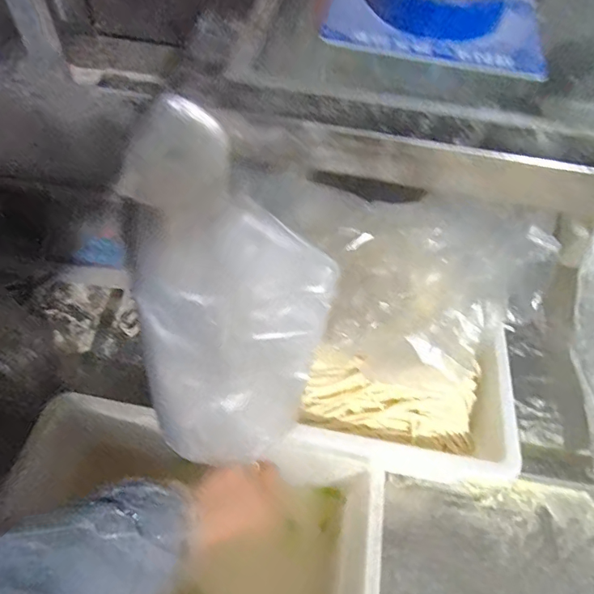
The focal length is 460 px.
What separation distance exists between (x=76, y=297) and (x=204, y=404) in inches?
16.13

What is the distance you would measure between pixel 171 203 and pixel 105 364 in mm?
450

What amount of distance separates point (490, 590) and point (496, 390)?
0.716ft

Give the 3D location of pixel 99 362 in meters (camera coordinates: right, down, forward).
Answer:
(-0.262, 0.086, 0.610)

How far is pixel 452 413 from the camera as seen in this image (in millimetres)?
487

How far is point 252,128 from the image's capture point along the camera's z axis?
0.691ft

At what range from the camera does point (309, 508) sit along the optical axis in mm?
520

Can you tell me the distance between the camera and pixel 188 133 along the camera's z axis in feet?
0.65

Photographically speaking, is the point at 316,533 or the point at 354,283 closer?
the point at 354,283

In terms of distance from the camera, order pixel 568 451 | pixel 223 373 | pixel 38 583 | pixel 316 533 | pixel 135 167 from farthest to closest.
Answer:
pixel 568 451, pixel 316 533, pixel 223 373, pixel 38 583, pixel 135 167

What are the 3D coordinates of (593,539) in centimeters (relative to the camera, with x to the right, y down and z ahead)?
(34.0, 27.8, 53.0)

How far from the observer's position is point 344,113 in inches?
8.28

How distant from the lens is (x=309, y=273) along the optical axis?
309mm

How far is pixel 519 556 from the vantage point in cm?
52.2

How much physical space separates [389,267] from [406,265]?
1.8 centimetres

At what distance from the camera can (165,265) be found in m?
0.26

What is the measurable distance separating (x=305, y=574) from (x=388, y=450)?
0.17 m

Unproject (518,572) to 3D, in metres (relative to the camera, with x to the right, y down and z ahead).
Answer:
(0.245, 0.305, 0.510)

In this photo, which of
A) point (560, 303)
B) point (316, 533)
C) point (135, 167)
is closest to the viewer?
point (135, 167)

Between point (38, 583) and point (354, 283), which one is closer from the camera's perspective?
point (38, 583)

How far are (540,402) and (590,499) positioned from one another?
126 mm

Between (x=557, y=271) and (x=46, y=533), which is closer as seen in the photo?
(x=46, y=533)

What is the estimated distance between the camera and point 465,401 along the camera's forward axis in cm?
49.8
